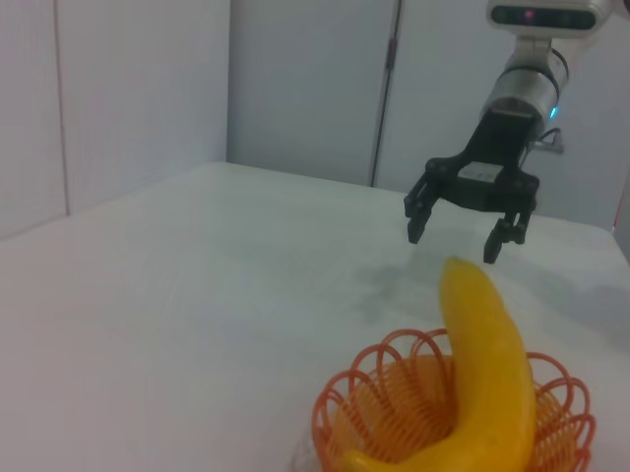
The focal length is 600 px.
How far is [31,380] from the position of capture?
36.5 centimetres

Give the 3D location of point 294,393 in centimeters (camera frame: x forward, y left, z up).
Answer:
(37.2, 0.8, -9.6)

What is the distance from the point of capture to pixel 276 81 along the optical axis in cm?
89.1

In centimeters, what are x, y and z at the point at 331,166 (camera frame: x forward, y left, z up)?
(90.3, -3.4, 10.9)

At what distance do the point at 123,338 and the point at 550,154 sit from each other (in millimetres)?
625

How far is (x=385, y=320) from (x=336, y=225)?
22.4 centimetres

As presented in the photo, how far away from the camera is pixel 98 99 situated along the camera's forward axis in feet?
2.114

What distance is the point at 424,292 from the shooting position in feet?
1.742

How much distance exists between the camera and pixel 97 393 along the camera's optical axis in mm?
358

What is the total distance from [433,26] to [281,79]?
228 millimetres

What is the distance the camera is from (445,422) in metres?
0.335

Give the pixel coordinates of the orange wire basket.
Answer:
(394, 394)

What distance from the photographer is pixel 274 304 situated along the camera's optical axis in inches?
19.05

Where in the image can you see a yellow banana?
[487, 365]

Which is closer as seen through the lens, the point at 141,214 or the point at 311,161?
the point at 141,214

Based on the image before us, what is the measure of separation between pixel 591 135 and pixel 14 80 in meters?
0.677

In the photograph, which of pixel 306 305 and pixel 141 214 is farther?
pixel 141 214

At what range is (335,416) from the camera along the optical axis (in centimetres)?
29.6

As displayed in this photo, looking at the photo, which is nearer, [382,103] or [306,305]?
[306,305]
